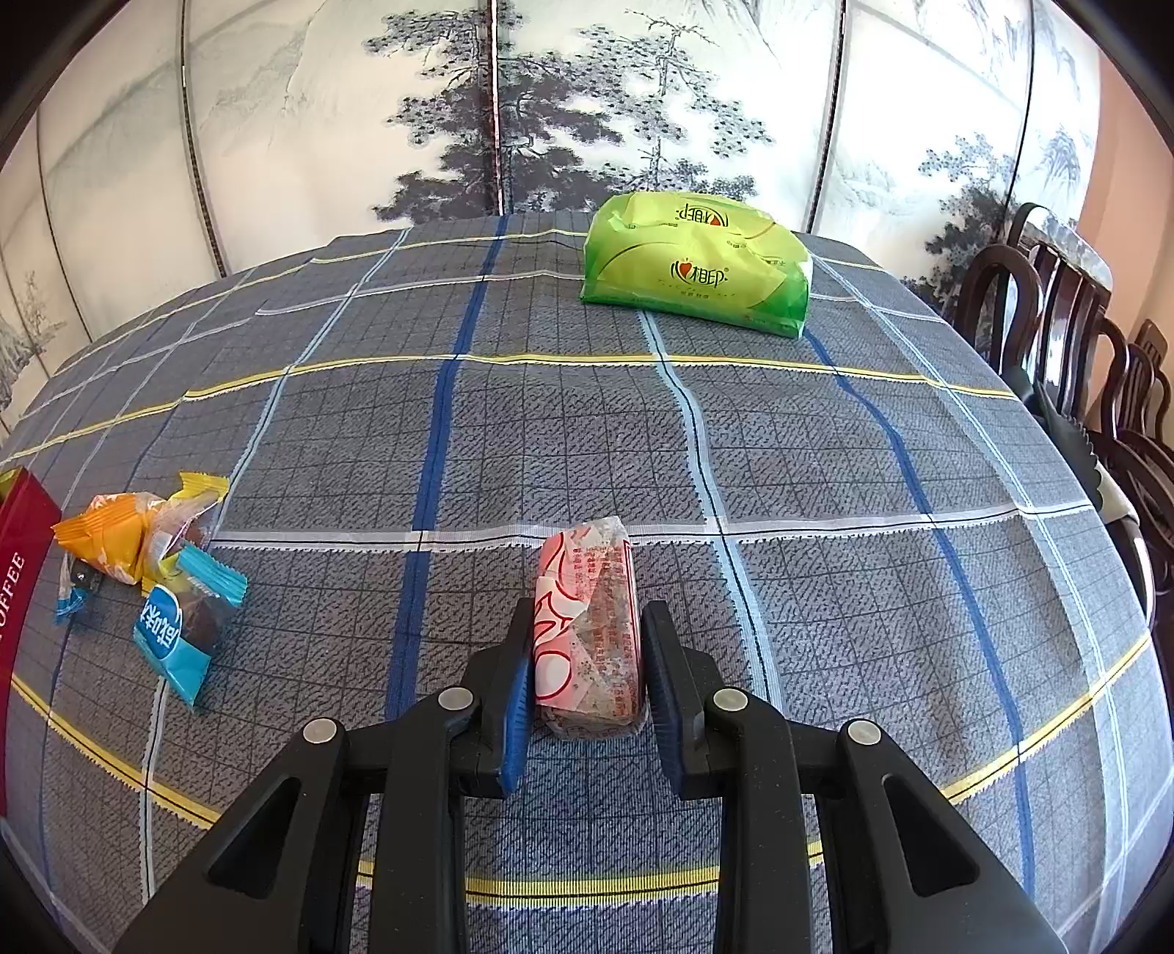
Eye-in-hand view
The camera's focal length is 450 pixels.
Operator: How wide does the hand have to open to take the pink snack?
Robot: 24 millimetres
